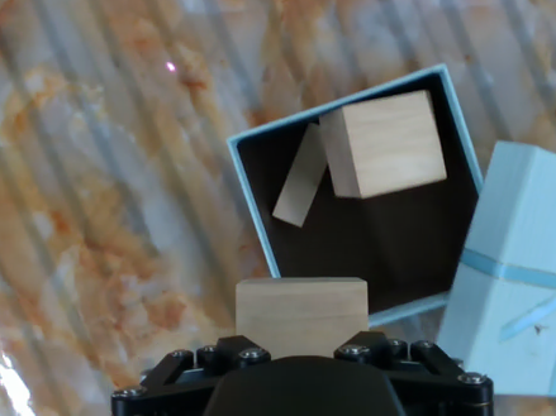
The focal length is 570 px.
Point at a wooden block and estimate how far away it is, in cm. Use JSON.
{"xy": [379, 132], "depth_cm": 36.0}
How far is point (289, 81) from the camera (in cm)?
42.8
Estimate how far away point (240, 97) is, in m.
0.431
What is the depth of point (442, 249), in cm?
42.6
